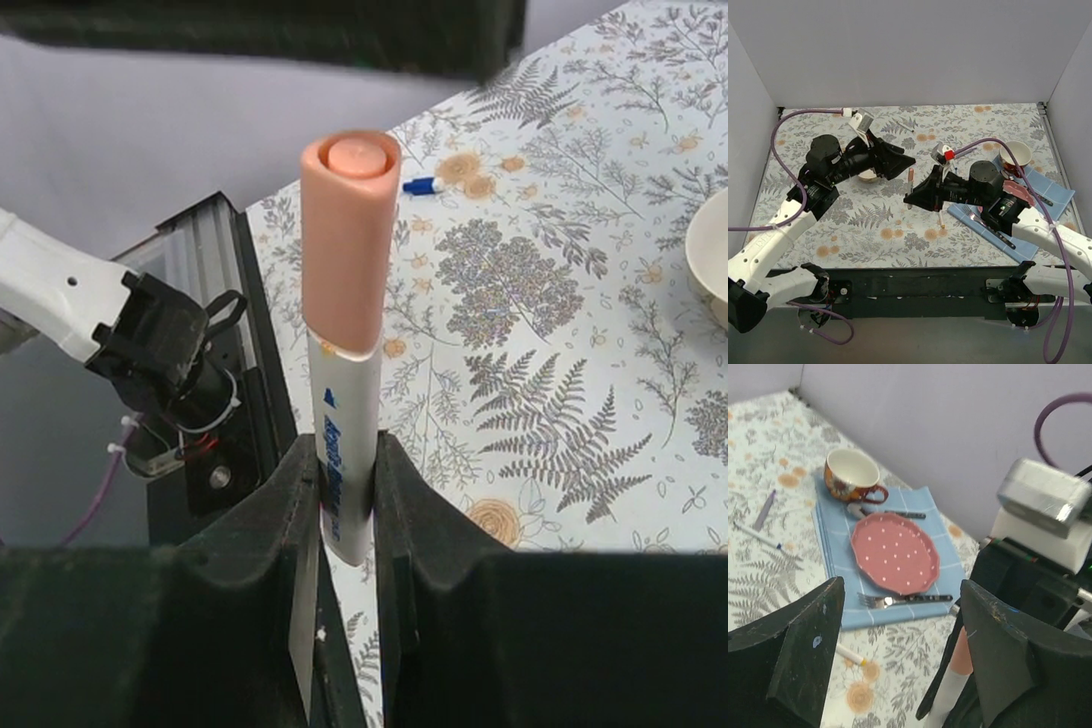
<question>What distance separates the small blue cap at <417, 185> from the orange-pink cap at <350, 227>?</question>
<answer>0.543 metres.</answer>
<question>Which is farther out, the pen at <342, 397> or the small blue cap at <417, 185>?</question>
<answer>The small blue cap.</answer>
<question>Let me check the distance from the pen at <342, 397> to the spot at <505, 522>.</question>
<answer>0.318 metres.</answer>
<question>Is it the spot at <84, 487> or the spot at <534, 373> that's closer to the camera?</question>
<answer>The spot at <534, 373>.</answer>
